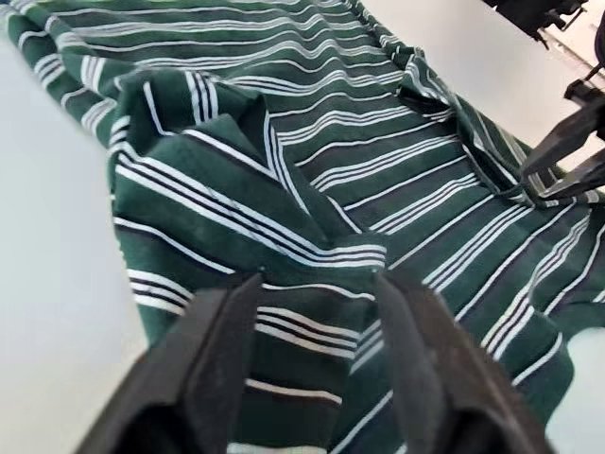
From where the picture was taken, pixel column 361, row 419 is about 0.13m away.
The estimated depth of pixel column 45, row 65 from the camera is 0.16m.
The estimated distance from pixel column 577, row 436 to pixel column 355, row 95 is 0.28m.
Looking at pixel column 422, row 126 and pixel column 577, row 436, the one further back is pixel column 422, row 126.
